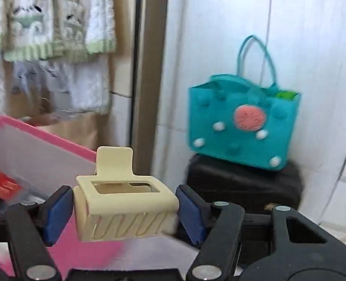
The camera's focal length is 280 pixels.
Query: Kindly provide the distance between the point at (205, 50) and the white robe near (40, 19). Report lengths in cm.
Result: Straight-line distance, the point at (205, 50) to the white robe near (40, 19): 58.3 centimeters.
Query: Estimate the distance from the camera to the white robe near (40, 19). Report lengths in cm.
Result: The estimated depth of the white robe near (40, 19) from the camera is 82.3 centimeters.
Query: How far back from the lens is the point at (28, 166) (cm)?
Result: The point at (28, 166) has a depth from the camera of 32.6 centimeters.
